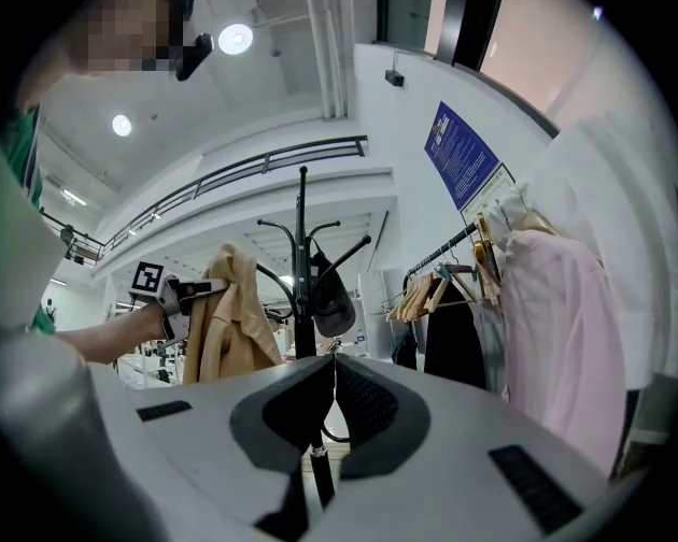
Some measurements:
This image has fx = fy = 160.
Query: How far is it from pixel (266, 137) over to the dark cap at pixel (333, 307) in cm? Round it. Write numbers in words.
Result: Three hundred forty-eight centimetres.
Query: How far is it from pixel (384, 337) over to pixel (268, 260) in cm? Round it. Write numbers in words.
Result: Two hundred thirty-six centimetres.
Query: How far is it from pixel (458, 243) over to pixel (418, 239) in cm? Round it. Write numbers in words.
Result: Sixty-one centimetres.
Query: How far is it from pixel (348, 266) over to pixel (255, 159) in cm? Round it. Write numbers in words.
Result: Two hundred seventy-nine centimetres.
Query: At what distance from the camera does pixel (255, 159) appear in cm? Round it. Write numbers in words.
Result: One hundred ninety-nine centimetres.
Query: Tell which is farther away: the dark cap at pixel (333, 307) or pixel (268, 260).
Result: Pixel (268, 260).
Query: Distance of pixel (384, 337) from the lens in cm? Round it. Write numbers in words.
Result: One hundred eleven centimetres.
